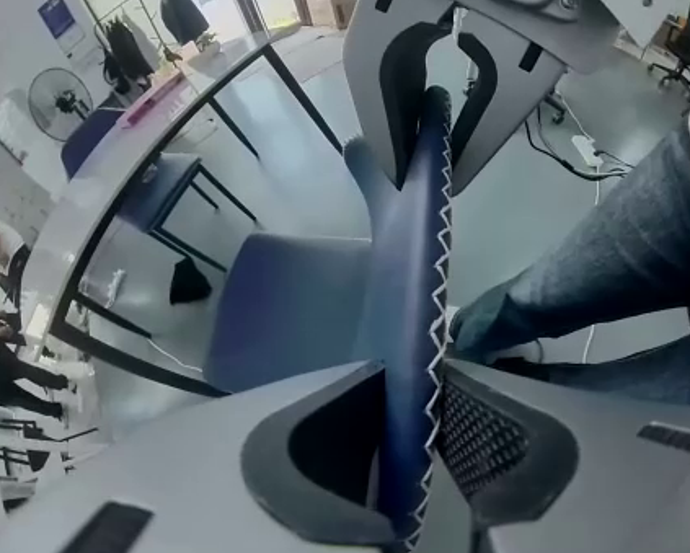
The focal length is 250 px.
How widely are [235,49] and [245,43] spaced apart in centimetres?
5.5

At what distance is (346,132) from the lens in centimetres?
144.8

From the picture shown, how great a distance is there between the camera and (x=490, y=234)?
37.16 inches

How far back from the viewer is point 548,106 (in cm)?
102.5

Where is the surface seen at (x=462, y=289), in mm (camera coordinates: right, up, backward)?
(466, -63, -918)

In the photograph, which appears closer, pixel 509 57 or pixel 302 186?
pixel 509 57

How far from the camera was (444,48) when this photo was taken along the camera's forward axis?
61.54 inches

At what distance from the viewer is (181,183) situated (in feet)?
3.153

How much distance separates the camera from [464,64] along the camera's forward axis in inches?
55.18

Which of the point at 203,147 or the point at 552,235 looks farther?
the point at 203,147

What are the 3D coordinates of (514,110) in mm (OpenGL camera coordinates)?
(69, 70, -73)

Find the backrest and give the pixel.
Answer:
(403, 258)

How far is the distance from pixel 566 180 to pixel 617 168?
39.2cm

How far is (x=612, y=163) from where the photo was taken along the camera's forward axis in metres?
0.776

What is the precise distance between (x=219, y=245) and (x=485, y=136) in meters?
1.517

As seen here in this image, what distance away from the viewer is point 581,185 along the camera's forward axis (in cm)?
83.9

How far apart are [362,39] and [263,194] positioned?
4.918 ft

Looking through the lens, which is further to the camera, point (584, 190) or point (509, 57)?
point (584, 190)
